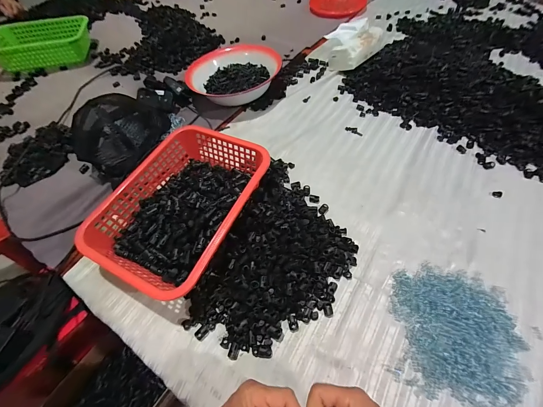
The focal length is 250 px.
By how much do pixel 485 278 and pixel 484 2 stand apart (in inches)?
46.05

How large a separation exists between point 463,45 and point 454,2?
1.329ft

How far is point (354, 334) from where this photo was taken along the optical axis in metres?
0.366

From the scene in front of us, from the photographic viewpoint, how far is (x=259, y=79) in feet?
2.256

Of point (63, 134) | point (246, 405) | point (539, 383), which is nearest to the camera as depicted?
point (246, 405)

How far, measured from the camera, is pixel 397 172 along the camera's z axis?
527mm

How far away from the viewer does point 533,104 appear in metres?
0.530

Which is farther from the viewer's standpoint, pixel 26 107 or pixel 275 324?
pixel 26 107

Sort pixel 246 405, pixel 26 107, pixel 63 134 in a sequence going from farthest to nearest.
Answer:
pixel 26 107 → pixel 63 134 → pixel 246 405

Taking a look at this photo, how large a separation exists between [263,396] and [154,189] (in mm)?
392

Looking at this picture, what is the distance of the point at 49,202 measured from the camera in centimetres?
51.4

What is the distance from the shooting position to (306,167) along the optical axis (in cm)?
55.0

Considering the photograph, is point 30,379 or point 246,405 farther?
point 30,379

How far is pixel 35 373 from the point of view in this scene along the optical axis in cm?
55.6

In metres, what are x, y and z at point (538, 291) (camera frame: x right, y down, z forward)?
(0.413, 0.136, 0.389)

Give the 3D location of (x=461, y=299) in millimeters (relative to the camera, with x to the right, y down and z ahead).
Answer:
(284, 143, 377)

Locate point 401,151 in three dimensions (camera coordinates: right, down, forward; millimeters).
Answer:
(290, -116, 561)

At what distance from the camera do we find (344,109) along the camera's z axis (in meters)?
0.651

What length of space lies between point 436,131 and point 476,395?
0.504 metres

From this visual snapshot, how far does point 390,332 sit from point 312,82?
2.103 ft

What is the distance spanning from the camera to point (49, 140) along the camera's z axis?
23.65 inches

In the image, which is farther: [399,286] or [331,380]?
[399,286]

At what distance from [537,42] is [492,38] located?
0.371 feet
